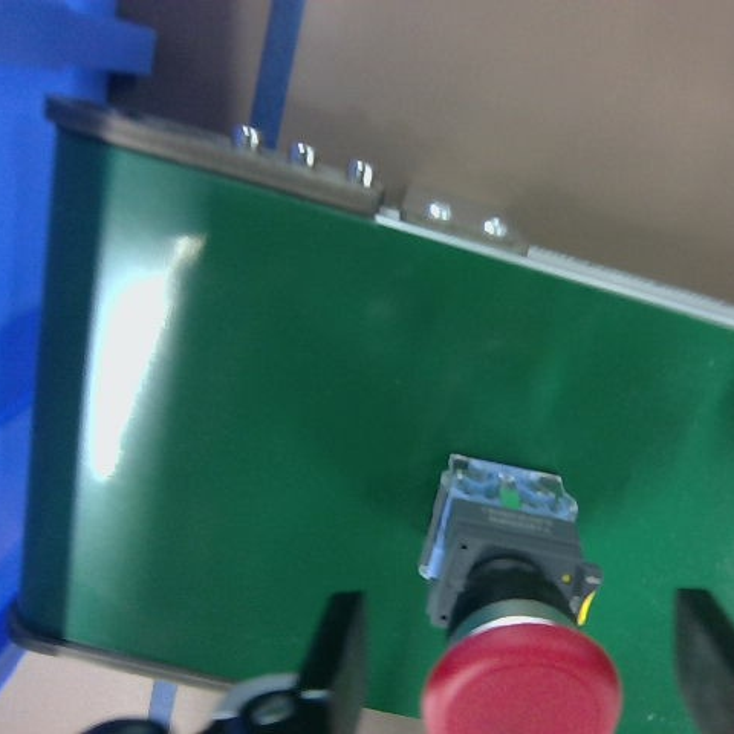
Q: Distance from the end of the fingers to the red cap, please. Roughly is fine.
A: Distance is 2 centimetres.
